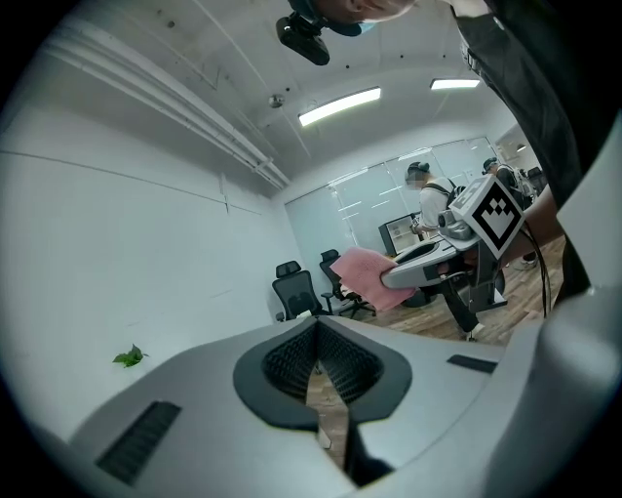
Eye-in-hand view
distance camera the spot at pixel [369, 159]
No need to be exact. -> Approx. 247 centimeters
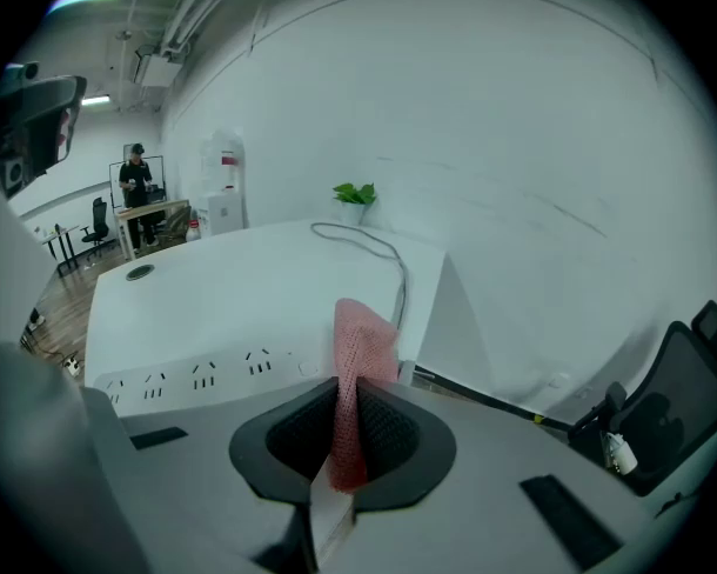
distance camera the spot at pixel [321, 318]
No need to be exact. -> Approx. 22 centimeters
